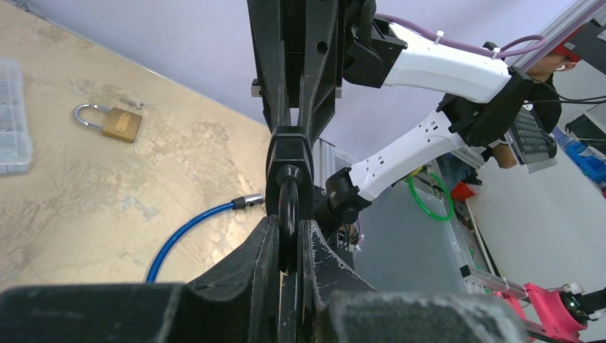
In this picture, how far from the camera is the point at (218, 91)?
78.9 cm
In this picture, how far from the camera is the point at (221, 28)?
67.9 cm
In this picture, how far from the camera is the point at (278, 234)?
12.6 cm
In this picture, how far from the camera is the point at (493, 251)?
259.0 cm
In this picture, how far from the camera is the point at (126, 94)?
61.6 cm
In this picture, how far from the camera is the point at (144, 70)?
68.8 cm
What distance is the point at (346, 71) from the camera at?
32.6 cm
